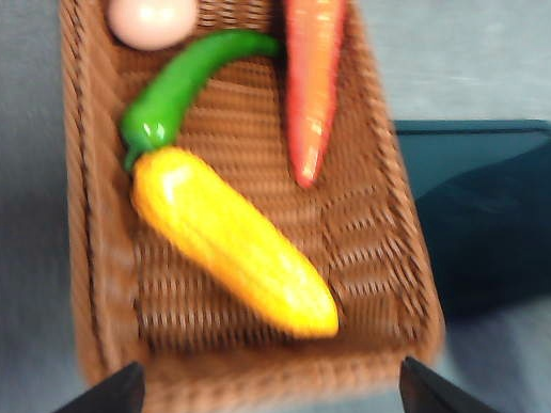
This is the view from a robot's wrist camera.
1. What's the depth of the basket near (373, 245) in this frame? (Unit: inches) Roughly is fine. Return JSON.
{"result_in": 12}
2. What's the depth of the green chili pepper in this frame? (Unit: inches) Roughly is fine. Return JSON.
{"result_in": 12}
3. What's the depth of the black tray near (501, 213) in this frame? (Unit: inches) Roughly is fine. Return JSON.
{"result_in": 17}
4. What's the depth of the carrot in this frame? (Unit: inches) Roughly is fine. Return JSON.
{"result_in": 13}
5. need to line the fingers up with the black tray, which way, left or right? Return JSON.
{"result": "right"}
